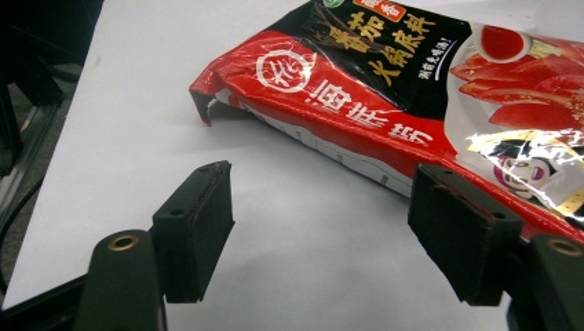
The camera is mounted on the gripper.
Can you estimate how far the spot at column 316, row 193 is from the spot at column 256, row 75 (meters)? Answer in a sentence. A straight line from the spot at column 256, row 75 to the spot at column 316, row 193 would be 0.063 m long.
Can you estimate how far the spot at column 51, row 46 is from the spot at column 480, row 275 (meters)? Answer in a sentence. A straight line from the spot at column 480, row 275 to the spot at column 51, row 46 would be 1.412 m long.
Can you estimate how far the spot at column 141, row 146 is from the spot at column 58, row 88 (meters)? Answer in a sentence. A straight line from the spot at column 58, row 88 to the spot at column 141, row 146 would be 1.333 m long.
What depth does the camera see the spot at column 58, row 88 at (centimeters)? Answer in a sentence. The estimated depth of the spot at column 58, row 88 from the camera is 115.5 cm.
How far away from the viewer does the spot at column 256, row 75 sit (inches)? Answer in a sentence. The depth of the spot at column 256, row 75 is 5.6 in.
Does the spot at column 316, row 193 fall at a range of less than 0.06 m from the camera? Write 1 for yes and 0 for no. 0
